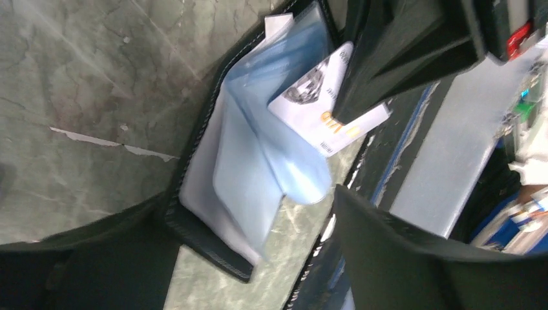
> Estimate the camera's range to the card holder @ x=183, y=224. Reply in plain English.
The depth at the card holder @ x=183, y=224 is 124 mm.
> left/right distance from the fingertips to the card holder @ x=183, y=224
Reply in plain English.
The lateral shift required before the jaws line up with the card holder @ x=183, y=224 is 33 mm left.
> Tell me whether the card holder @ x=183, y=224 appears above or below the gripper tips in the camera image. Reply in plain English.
In the camera image, the card holder @ x=183, y=224 is below the gripper tips.
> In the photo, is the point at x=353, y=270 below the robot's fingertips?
Yes.
